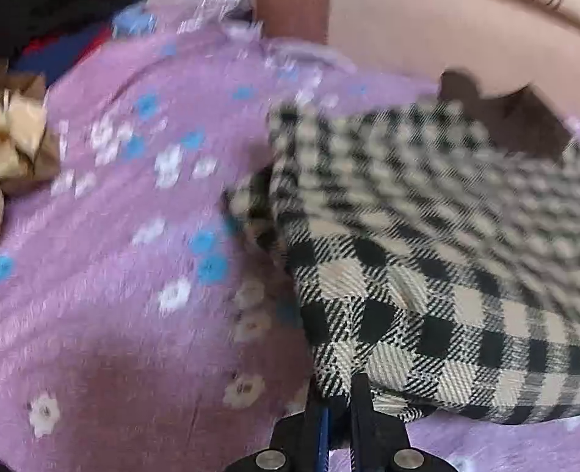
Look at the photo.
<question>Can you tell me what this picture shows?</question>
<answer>A gripper is at the edge of a black-and-white checked cloth lying on a purple flowered sheet, with a few blurry items in the background.</answer>
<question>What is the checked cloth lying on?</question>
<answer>It is lying on a purple sheet with white and blue flowers.</answer>
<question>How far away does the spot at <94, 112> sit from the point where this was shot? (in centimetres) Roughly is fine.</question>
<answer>34 centimetres.</answer>
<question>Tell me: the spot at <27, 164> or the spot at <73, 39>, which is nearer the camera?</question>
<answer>The spot at <27, 164> is the nearer one.</answer>
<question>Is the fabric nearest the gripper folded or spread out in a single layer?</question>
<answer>Folded</answer>
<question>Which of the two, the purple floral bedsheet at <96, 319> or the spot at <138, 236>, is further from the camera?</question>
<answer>Farther: the spot at <138, 236></answer>
